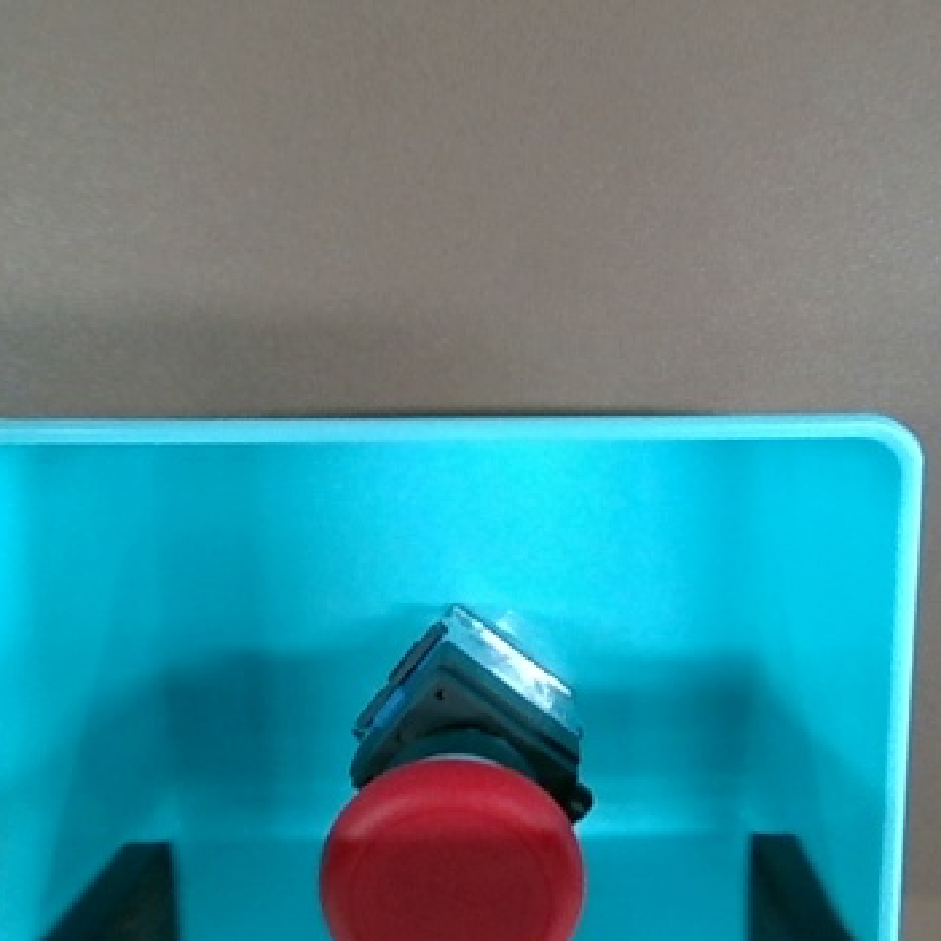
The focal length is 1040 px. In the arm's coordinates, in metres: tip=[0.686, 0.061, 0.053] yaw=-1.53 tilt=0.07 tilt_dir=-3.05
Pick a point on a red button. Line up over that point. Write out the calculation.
Red button: at (454, 886)
Spot straight below the gripper: (465, 868)
Error right in the picture ≈ 0.000 m
Error up in the picture ≈ 0.010 m
Picture right, in the arm's axes = (cos(yaw), sin(yaw)) = (cos(-1.53), sin(-1.53)) = (0.041, -0.999)
Picture up, in the arm's axes = (-sin(yaw), cos(yaw)) = (0.999, 0.041)
Move = error right * picture right + error up * picture up = 0.000 * (0.041, -0.999) + 0.010 * (0.999, 0.041) = (0.010, 0.000) m
Goal = tip + move = (0.686, 0.061) + (0.010, 0.000) = (0.696, 0.061) m
Distance to move = sqrt(0.010^2 + 0.000^2) = 0.010 m
Lined up before moving (within 0.02 m)? 0.010 < 0.02, so yes
